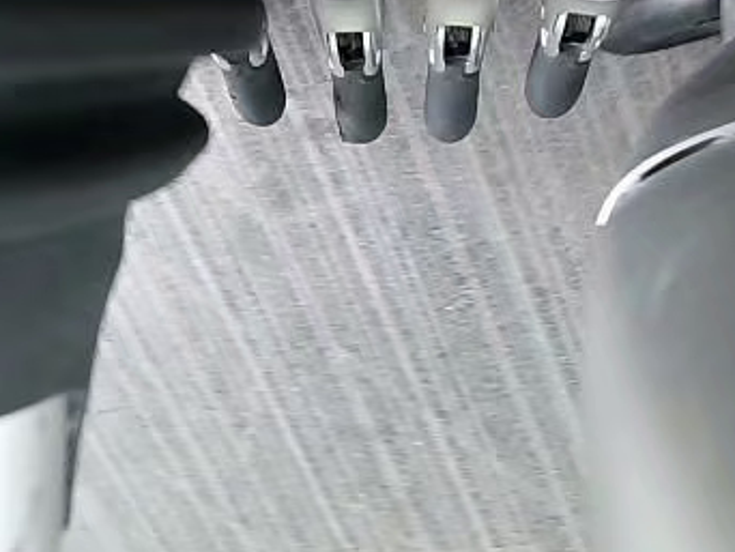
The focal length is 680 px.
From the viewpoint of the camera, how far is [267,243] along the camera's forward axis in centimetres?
77.8

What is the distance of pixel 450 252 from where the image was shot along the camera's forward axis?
27.99 inches

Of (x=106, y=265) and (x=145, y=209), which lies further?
(x=145, y=209)

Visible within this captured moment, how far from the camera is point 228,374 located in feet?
2.889

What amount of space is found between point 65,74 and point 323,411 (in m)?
0.824

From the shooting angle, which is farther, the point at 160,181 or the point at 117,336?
the point at 117,336

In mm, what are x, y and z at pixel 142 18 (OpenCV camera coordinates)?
(-20, -23, 59)

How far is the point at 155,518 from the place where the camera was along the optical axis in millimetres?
1043

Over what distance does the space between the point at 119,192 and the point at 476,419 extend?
760 mm

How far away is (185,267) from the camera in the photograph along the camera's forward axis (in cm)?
82.9

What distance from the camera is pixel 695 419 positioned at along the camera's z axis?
0.142 metres

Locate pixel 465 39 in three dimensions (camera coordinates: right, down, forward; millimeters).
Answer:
(25, -61, 170)

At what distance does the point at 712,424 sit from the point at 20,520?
0.409 feet

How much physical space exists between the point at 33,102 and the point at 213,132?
0.709 meters

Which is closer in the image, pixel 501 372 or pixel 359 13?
pixel 359 13

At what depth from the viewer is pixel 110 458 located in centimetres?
101.9

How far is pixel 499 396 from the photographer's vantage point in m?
0.767

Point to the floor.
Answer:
[366, 383]
